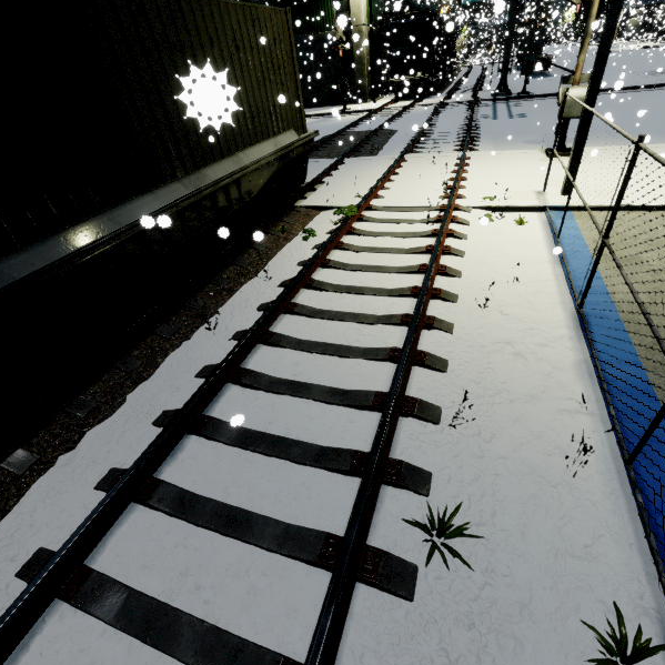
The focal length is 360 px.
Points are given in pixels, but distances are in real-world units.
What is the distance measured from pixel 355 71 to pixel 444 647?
34.6 meters

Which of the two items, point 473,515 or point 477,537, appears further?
point 473,515

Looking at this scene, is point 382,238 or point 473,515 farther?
point 382,238

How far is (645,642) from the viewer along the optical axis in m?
2.12

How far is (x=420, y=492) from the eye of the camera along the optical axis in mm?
2996

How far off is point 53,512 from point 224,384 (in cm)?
190

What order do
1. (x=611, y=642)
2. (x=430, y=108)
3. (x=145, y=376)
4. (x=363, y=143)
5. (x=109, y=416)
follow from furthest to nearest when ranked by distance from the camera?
1. (x=430, y=108)
2. (x=363, y=143)
3. (x=145, y=376)
4. (x=109, y=416)
5. (x=611, y=642)

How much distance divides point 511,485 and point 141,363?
4765mm

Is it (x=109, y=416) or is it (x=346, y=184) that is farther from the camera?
(x=346, y=184)

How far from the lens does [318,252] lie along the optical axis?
6554 millimetres

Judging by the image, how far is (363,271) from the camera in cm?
633

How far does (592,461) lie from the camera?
10.3ft

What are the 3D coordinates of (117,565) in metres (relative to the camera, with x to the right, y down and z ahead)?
(-1.72, 1.86, 2.88)

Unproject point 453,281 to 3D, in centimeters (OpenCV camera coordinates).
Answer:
(196, -82, 570)

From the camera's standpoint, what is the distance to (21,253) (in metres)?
4.01

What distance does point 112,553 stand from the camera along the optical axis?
2.95m

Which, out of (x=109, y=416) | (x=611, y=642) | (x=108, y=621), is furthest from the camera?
(x=109, y=416)

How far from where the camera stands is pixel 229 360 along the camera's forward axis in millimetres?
4371

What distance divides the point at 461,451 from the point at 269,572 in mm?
1944

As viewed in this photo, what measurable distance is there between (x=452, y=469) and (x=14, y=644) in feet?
11.2

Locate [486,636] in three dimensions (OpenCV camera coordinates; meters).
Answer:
(1.02, 2.00, 2.31)

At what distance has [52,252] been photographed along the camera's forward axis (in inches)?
167

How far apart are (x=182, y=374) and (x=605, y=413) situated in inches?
193
